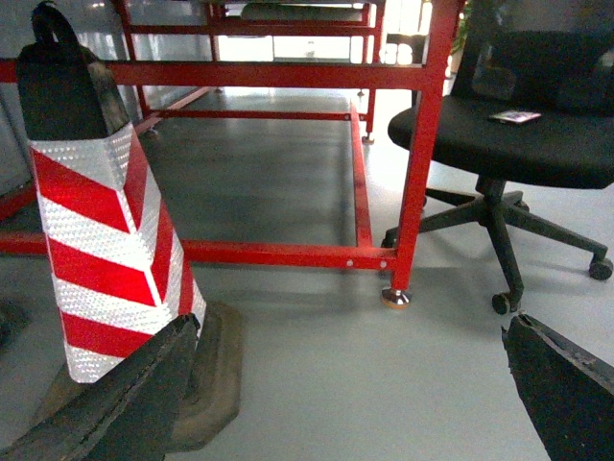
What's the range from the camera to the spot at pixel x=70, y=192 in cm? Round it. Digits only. 53
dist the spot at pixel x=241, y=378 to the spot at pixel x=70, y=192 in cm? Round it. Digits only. 48
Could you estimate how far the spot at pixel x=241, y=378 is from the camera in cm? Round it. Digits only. 80
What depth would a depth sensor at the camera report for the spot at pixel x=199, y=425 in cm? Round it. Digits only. 68
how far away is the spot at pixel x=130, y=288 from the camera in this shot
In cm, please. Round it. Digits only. 60
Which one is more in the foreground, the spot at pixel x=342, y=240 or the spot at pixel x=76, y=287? spot at pixel x=76, y=287
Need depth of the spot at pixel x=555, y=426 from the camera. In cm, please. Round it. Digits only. 8
